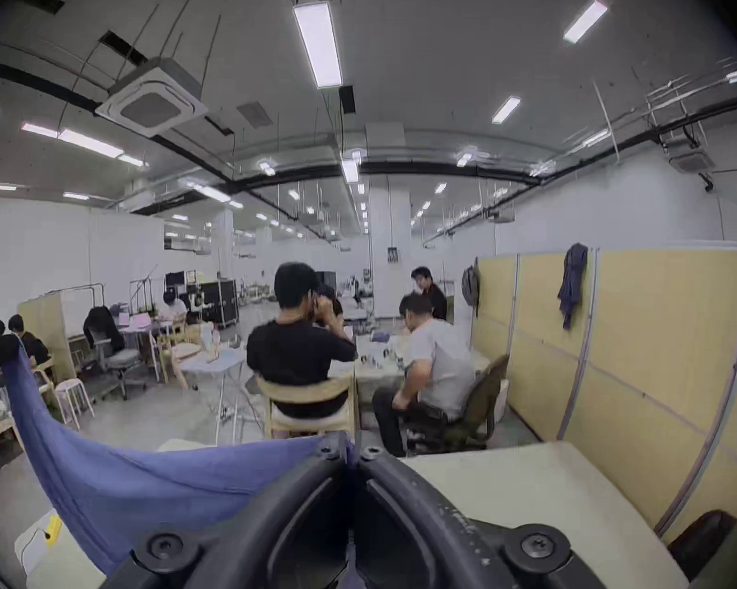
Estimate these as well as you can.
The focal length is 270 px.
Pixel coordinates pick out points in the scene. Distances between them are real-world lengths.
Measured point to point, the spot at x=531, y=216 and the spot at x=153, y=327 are 10.19 m apart.
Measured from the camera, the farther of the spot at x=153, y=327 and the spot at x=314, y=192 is the spot at x=314, y=192.
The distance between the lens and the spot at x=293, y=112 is 5.29 m.
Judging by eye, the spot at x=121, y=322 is 2.78 m from the camera.
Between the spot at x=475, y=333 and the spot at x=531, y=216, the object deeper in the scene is the spot at x=531, y=216.
